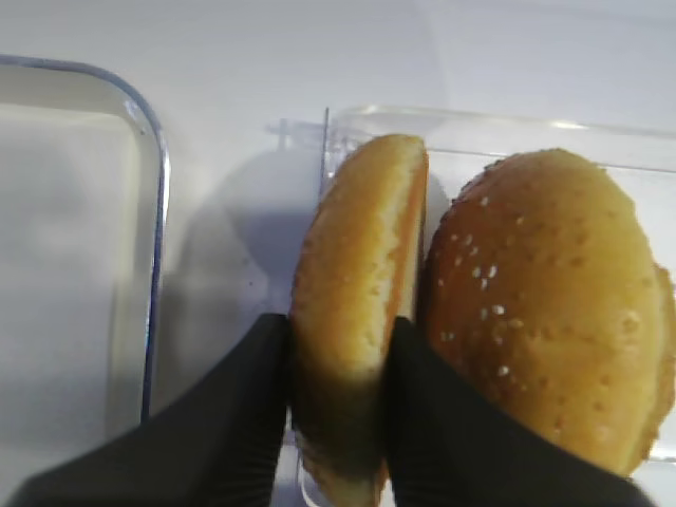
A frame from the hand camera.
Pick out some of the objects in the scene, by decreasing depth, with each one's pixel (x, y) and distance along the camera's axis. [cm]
clear plastic container: [459, 145], 19.3 cm
clear plastic container: [85, 164], 18.4 cm

